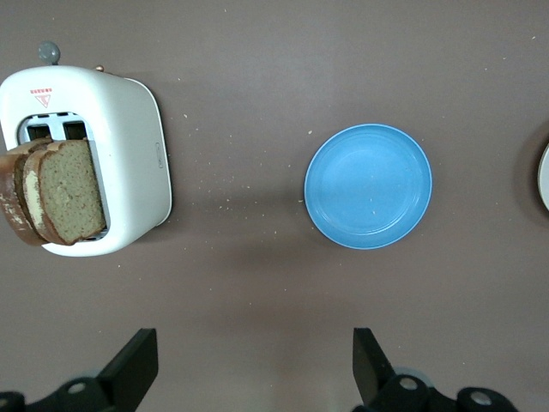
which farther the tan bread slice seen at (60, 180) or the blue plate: The blue plate
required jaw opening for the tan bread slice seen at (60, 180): 3.0 inches
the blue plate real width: 7.8 inches
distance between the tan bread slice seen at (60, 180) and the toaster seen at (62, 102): 3.6 inches
